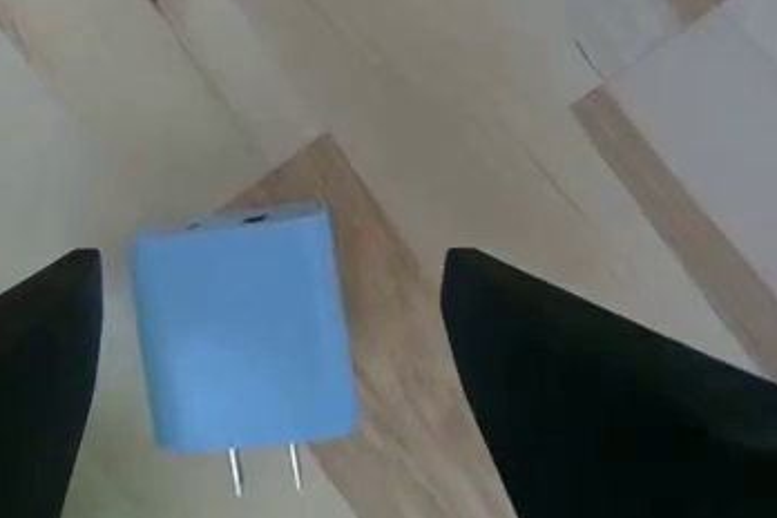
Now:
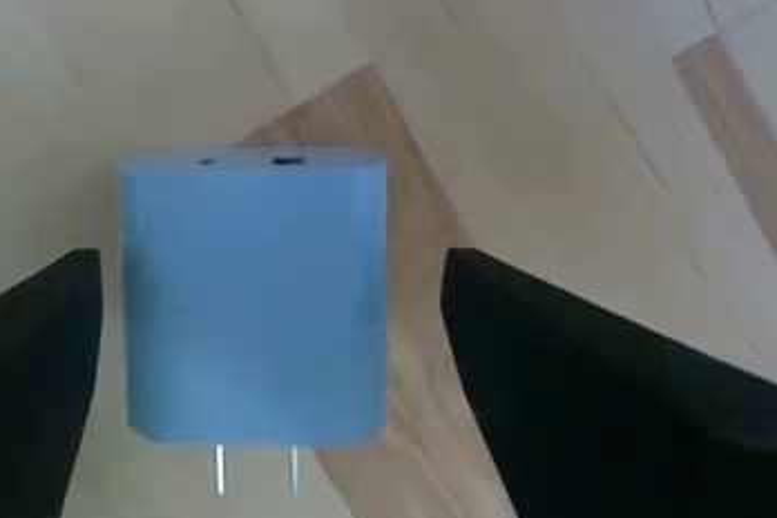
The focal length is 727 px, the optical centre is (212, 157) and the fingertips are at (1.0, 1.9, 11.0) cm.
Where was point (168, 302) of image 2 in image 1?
[174, 338]
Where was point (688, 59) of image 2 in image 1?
[582, 106]
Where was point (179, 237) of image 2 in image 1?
[176, 282]
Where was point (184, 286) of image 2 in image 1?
[184, 324]
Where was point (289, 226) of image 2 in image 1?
[259, 265]
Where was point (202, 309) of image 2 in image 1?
[200, 341]
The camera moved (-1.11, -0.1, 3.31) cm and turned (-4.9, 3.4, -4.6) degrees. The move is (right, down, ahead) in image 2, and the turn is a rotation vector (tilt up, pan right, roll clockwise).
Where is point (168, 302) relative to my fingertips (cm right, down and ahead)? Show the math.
Same point in image 1: (174, 338)
Lens distortion: small
With the camera's turn undone = (174, 338) rotated by (4.9, -3.4, 4.6) degrees = (120, 269)
Shift in x = 120 - 168 = -48 px
Pixels from centre = 120 - 212 = -92 px
Depth = (focal length × move right - pixels from centre × move ahead) / shift = (727 × (-1.11) - (-92) × 3.31) / (-48) = (-806.97 - (-304.52)) / (-48) = -502.45 / (-48) = 10.5 cm
Right of the camera = (x - centre x) × depth / focal length = (168 - 212) × 10.5 / 727 = -0.6 cm
Down from the camera = (y - centre y) × depth / focal length = (302 - 157) × 10.5 / 727 = 2.1 cm
From the fingertips = (right, down, depth) - fingertips = (-0.6, 2.1, 10.5) - (1.0, 1.9, 11.0) = (-1.6, 0.2, -0.5) cm
Between the fingers? yes
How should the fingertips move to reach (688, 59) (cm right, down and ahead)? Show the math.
Same point in image 1: (582, 106)
Lens distortion: small
With the camera's turn undone = (582, 106) rotated by (4.9, -3.4, 4.6) degrees = (537, 73)
Shift in x = 537 - 688 = -151 px
Pixels from centre = 537 - 212 = 325 px
Depth = (focal length × move right - pixels from centre × move ahead) / shift = (727 × (-1.11) - 325 × 3.31) / (-151) = (-806.97 - 1075.75) / (-151) = -1882.72 / (-151) = 12.5 cm
Right of the camera = (x - centre x) × depth / focal length = (688 - 212) × 12.5 / 727 = 8.2 cm
Down from the camera = (y - centre y) × depth / focal length = (59 - 157) × 12.5 / 727 = -1.7 cm
From the fingertips = (right, down, depth) - fingertips = (8.2, -1.7, 12.5) - (1.0, 1.9, 11.0) = (7.2, -3.6, 1.5) cm
Between the fingers? no
